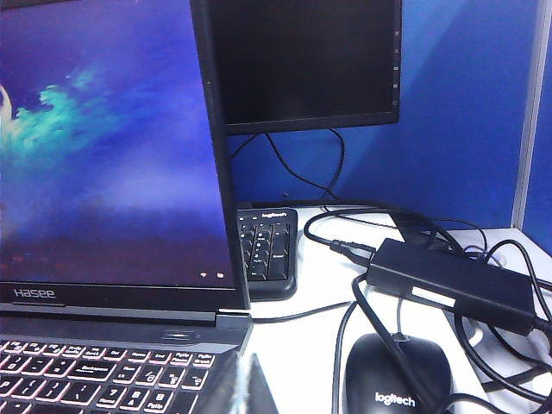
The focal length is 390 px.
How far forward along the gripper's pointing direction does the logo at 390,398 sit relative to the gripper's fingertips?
6.3 cm
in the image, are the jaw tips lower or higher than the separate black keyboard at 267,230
lower
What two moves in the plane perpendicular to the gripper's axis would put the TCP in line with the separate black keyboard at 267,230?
left: 1.2 cm and down: 16.9 cm
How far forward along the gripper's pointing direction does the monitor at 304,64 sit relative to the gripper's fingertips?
34.0 cm
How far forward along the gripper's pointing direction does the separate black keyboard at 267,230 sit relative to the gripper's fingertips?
29.3 cm
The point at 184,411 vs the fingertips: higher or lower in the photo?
lower
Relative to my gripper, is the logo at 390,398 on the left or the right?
right
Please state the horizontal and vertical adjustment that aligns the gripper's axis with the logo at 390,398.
right: 6.5 cm and down: 11.3 cm
